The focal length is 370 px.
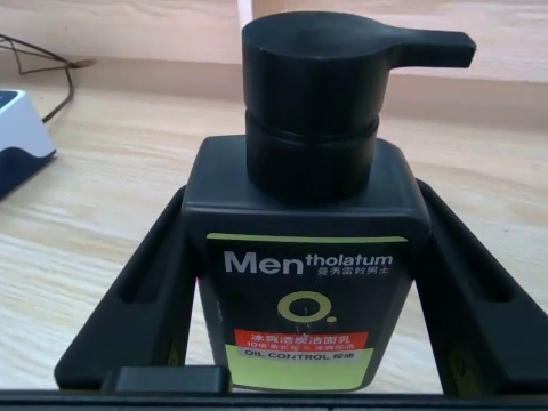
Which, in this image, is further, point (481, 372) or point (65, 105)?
point (65, 105)

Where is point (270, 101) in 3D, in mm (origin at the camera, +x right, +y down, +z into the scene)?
(-1, -22, 77)

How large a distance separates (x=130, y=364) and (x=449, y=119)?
1.273ft

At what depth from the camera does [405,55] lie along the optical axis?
0.078 metres

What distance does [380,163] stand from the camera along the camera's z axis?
0.103 m

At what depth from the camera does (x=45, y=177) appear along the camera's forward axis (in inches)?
13.65

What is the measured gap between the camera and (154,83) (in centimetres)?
50.3

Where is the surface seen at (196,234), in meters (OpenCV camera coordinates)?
(-0.019, 0.007, 0.091)

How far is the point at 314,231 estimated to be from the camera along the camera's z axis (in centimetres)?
8.9

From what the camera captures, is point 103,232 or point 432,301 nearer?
point 432,301

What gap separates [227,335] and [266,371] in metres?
0.022

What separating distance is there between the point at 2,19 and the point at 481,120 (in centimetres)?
74.2

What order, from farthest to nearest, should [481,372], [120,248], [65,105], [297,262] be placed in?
1. [65,105]
2. [120,248]
3. [297,262]
4. [481,372]

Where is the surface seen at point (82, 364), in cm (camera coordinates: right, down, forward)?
(-3.3, 2.8, 6.5)

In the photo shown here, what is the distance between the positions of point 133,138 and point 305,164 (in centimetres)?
35.5

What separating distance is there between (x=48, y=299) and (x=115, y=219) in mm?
77

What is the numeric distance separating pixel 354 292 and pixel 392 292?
10 mm

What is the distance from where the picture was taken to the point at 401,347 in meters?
0.195

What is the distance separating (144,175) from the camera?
340mm

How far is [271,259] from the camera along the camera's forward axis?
94 millimetres

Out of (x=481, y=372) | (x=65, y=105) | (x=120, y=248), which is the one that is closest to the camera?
(x=481, y=372)

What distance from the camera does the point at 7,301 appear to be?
23.8 cm

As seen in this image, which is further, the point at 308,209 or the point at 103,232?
the point at 103,232
